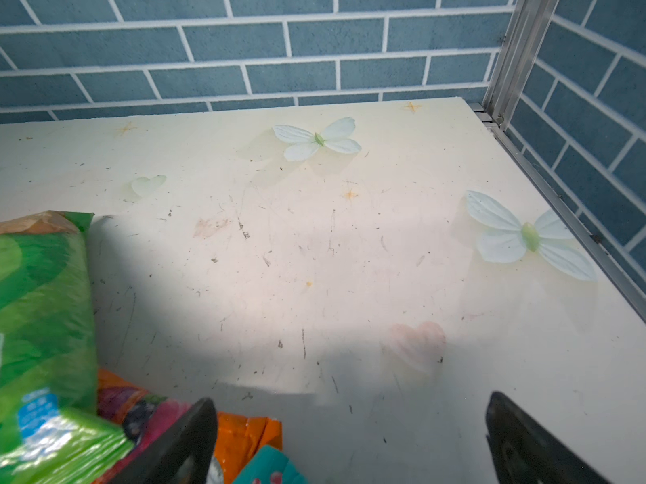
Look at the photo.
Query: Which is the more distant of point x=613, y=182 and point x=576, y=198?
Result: point x=576, y=198
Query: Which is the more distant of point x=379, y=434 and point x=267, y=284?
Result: point x=267, y=284
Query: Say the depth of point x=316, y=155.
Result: 12.3 inches
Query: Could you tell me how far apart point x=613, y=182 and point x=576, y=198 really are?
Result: 1.7 inches
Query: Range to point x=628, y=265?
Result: 9.4 inches
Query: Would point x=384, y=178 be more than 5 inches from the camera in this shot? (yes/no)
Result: yes
